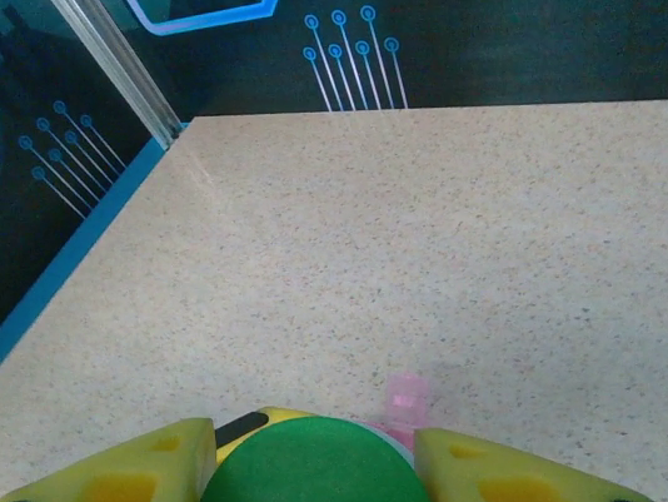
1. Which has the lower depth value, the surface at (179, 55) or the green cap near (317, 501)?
The green cap near (317, 501).
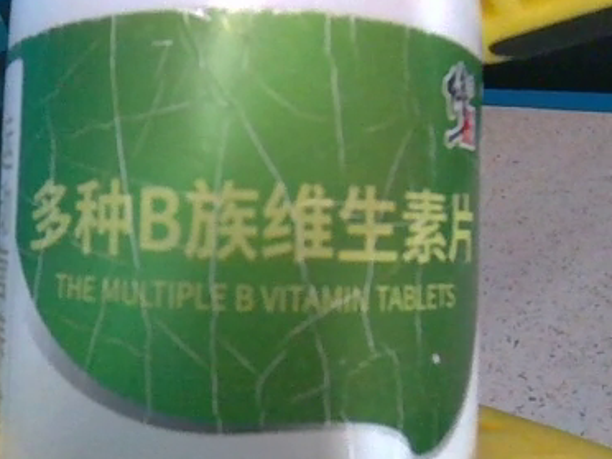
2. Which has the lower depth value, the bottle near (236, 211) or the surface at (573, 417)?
The bottle near (236, 211).
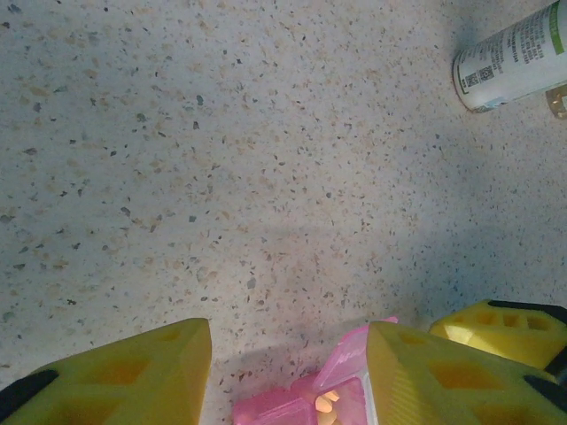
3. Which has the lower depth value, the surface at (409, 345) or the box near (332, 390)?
The surface at (409, 345).
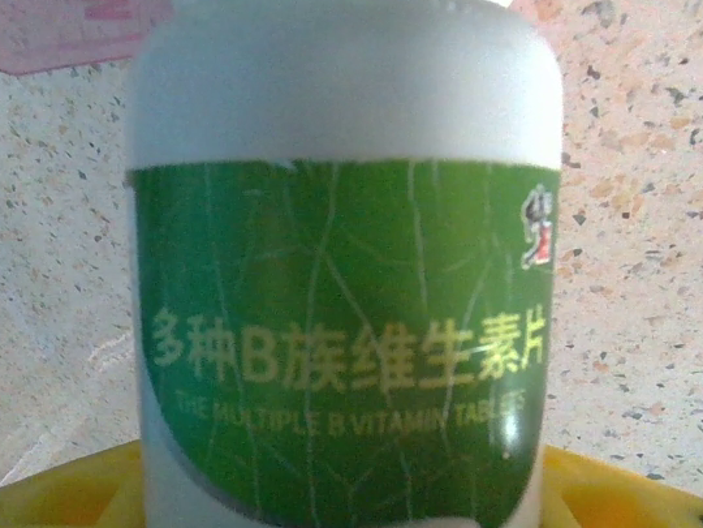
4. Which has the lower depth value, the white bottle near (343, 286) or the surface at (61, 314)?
The white bottle near (343, 286).
